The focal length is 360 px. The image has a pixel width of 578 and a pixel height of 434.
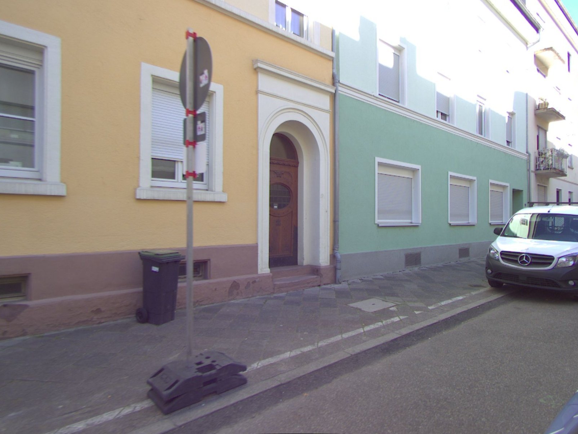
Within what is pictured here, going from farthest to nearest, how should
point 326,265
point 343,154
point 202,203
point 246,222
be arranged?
point 343,154, point 326,265, point 246,222, point 202,203

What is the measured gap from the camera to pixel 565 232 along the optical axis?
8.14 metres

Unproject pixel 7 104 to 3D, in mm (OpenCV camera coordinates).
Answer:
(-3689, -1419, 4823)

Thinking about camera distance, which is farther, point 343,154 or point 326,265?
point 343,154

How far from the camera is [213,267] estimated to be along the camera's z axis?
594 centimetres

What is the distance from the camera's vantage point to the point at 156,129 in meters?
5.60

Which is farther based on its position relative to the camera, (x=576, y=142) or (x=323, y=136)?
(x=576, y=142)

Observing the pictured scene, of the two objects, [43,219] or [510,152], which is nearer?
[43,219]

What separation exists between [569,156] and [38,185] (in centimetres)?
2645

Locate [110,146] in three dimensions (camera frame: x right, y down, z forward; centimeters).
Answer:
(-248, -94, 505)

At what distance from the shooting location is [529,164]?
53.6 feet

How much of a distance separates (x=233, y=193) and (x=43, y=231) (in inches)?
109

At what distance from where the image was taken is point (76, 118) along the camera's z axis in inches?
188

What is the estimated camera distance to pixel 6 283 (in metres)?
4.37

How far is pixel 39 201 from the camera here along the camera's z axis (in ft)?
14.9

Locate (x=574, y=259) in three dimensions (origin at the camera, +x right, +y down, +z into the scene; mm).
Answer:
(5199, 735, 6358)

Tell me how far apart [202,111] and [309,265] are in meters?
5.08

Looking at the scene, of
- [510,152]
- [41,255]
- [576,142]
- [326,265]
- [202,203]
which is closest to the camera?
[41,255]

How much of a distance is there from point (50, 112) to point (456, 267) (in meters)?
9.87

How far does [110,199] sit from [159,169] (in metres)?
1.14

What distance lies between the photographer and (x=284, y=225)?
771 cm

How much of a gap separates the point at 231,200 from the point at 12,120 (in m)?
3.15

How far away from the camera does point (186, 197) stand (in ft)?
18.6
